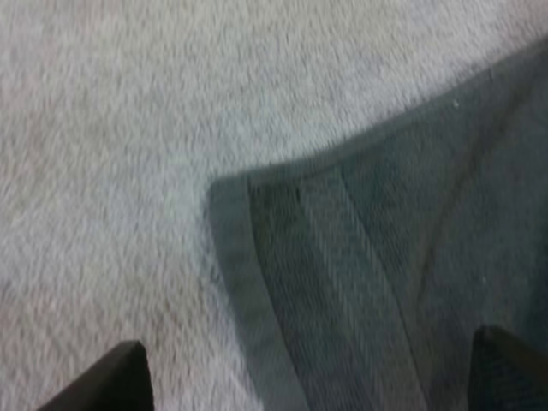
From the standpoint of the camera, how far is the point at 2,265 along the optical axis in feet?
0.59

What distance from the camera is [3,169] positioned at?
7.22 inches
